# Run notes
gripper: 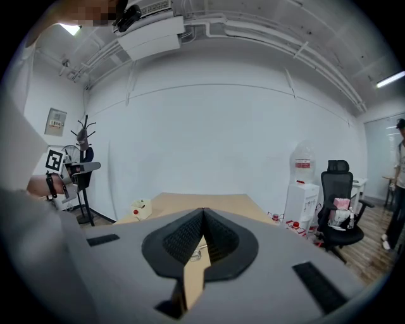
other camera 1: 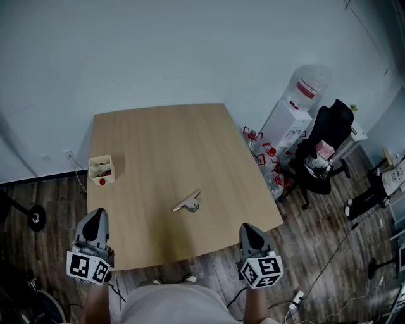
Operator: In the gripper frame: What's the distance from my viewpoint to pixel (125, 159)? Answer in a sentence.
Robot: The scene depth at pixel (125, 159) is 1167 mm.
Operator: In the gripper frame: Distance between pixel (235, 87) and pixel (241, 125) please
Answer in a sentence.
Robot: Pixel (235, 87) and pixel (241, 125) sit about 558 mm from each other.
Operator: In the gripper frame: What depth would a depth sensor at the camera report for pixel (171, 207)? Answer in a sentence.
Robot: From the lens, pixel (171, 207) is about 750 mm away.
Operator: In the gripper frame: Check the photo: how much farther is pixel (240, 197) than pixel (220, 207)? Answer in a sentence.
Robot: The distance from the camera to pixel (240, 197) exceeds that to pixel (220, 207) by 211 mm.
